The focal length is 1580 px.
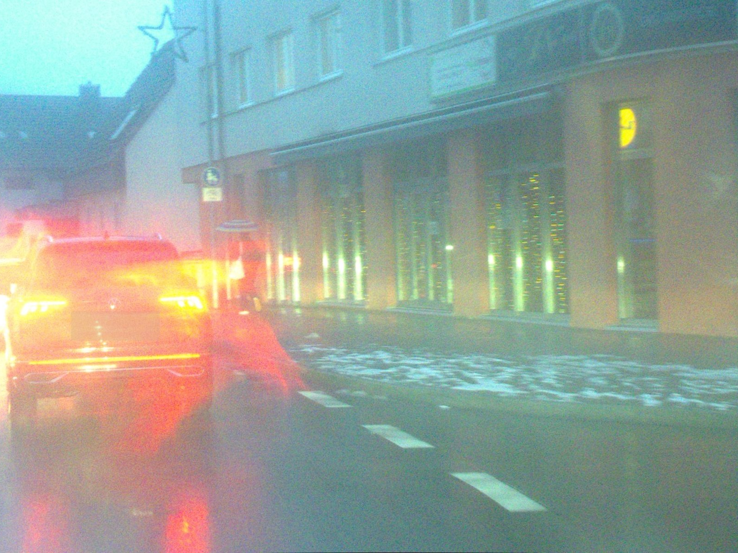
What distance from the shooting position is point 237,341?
13420mm

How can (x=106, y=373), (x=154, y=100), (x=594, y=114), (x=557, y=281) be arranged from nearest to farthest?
(x=106, y=373), (x=594, y=114), (x=557, y=281), (x=154, y=100)

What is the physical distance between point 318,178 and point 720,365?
16.5m

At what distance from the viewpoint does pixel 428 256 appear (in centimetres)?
2688

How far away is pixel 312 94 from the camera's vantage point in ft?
104

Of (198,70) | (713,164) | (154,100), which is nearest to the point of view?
(713,164)

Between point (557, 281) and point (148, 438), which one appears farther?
point (557, 281)

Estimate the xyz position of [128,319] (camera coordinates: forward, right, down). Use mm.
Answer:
(13278, -2017, 354)

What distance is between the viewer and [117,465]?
13.2m

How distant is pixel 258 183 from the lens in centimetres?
3388

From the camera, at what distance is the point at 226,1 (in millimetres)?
38164

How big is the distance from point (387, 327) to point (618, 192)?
29.4 ft

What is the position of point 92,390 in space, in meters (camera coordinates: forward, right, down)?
(13.14, -2.29, 0.94)

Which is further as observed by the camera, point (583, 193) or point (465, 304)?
point (465, 304)

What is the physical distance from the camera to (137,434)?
1319 cm

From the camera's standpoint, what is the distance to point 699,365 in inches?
629

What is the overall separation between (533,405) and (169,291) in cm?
350

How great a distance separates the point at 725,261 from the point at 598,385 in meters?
4.17

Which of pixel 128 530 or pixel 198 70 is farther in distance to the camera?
pixel 198 70

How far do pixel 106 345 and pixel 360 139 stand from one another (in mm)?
16089

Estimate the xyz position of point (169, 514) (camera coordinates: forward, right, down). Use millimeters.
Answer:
(13292, -1668, 1986)

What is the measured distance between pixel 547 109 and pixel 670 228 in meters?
3.05

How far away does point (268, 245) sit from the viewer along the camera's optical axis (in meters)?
30.5
